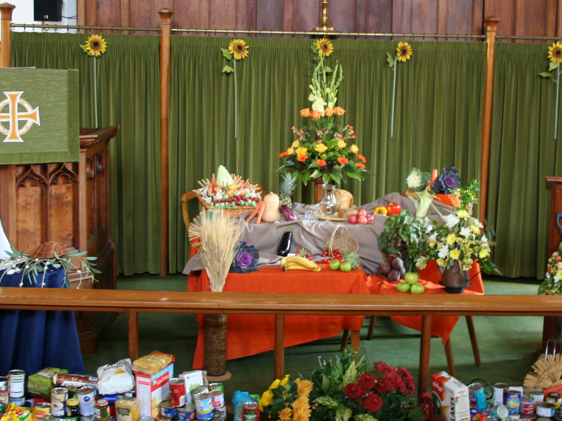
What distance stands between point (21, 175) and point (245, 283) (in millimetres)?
1465

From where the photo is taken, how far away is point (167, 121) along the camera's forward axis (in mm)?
6365

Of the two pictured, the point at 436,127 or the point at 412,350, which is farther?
the point at 436,127

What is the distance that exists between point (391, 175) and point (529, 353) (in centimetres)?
243

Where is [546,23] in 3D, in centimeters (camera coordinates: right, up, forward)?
(280, 198, 679)

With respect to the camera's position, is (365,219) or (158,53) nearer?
(365,219)

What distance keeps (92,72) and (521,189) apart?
14.0ft

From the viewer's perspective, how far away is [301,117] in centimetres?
643

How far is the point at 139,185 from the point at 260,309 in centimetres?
402

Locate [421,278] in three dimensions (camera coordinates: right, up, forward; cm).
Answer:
(94, -45, 442)

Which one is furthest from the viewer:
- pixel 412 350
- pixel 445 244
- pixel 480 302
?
pixel 412 350

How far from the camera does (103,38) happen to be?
20.4ft

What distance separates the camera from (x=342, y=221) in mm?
4649

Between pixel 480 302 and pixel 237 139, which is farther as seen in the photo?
pixel 237 139

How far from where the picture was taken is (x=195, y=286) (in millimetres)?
4136

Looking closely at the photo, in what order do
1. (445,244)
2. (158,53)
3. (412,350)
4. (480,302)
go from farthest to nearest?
1. (158,53)
2. (412,350)
3. (445,244)
4. (480,302)

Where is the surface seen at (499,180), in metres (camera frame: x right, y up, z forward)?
(2.15, 0.30, 6.40)

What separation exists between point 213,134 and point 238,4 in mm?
1492

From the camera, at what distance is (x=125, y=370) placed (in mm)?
2792

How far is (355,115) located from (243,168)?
47.7 inches

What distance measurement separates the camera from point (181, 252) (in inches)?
260

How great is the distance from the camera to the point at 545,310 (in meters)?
2.66

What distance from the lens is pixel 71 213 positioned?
4.24 metres
